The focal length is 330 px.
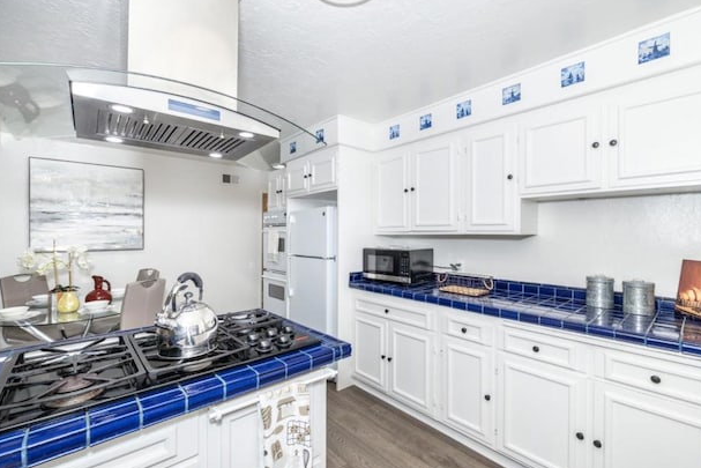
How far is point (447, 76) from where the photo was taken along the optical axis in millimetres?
2157

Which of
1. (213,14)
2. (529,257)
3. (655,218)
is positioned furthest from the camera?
(529,257)

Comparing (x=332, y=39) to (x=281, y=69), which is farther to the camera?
(x=281, y=69)

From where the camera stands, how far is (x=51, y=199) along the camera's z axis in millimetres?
3096

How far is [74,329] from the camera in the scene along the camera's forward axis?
2346 millimetres

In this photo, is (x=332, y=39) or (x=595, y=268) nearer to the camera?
(x=332, y=39)

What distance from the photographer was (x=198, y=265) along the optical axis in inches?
157

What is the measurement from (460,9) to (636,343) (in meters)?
1.70

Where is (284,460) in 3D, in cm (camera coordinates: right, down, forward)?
(-24, 81, 117)

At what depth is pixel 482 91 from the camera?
2288mm

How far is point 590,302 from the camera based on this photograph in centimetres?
190

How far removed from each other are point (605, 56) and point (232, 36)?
6.32ft

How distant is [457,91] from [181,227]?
3312mm

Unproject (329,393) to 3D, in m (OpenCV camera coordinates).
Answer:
(-0.18, 1.35, 2.77)

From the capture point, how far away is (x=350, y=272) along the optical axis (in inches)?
115

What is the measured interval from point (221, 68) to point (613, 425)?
2355 millimetres

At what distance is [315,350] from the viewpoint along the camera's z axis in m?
1.29

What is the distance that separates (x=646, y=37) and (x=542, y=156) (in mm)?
697

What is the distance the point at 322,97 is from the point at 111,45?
132cm

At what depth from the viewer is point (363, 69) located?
208 cm

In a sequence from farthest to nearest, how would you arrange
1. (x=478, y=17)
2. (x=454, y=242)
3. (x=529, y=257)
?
(x=454, y=242), (x=529, y=257), (x=478, y=17)

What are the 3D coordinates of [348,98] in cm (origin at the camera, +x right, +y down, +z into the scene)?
(-2, -104, 251)

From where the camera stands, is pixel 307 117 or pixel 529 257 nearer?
pixel 529 257
